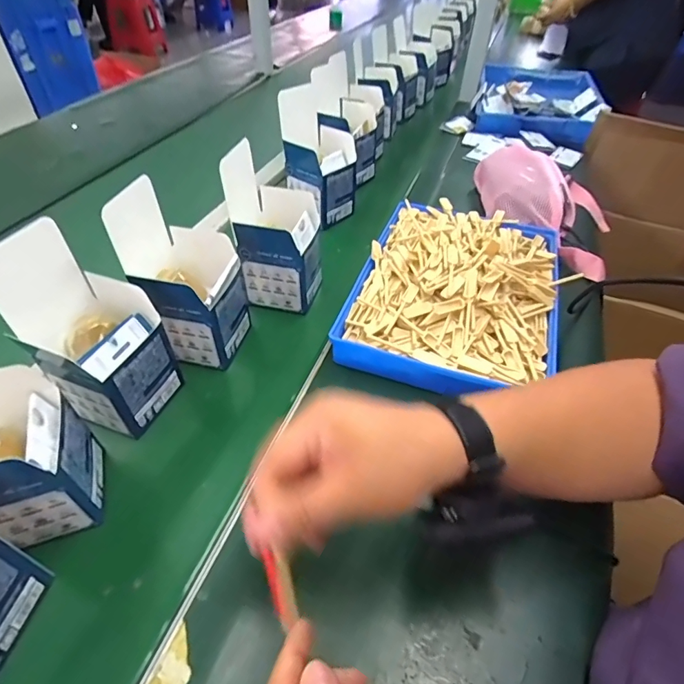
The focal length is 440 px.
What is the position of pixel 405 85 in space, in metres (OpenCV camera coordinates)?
(0.149, -0.599, 1.017)

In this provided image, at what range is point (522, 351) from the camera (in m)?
0.459

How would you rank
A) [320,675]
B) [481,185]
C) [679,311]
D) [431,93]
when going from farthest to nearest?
[431,93] → [679,311] → [481,185] → [320,675]

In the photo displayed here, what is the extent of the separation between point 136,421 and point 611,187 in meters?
1.007

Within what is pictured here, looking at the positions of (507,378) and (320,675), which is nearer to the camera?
(320,675)

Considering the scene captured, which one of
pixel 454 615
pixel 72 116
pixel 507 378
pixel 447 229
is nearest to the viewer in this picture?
pixel 454 615

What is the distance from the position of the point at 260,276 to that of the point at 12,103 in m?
2.158

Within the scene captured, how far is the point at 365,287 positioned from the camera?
1.742ft

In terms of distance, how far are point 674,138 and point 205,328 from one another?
91.3cm

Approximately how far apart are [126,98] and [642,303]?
4.022 ft

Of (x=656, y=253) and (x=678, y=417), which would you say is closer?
(x=678, y=417)

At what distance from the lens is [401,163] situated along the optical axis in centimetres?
100.0

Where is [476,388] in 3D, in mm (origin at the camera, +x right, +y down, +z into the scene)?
(135, 47, 438)

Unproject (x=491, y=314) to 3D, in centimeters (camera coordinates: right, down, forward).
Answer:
(16.6, -3.1, 48.6)

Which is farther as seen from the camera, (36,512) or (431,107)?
(431,107)

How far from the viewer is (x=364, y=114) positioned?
2.625 ft

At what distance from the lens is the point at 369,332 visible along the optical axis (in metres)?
0.485

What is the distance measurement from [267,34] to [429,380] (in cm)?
117.8

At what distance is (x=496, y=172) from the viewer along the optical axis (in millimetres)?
746

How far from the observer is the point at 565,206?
2.131 feet

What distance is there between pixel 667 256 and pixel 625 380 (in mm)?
855

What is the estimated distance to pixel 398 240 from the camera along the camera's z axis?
573 mm

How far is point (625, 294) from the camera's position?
0.867 meters
